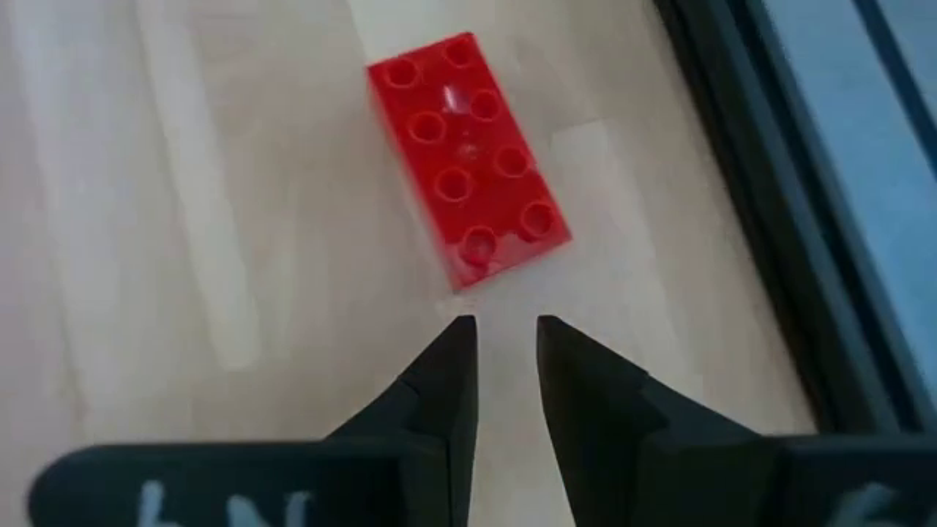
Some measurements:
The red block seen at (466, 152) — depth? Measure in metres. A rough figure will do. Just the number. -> 0.12
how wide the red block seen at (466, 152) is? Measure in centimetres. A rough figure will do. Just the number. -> 3
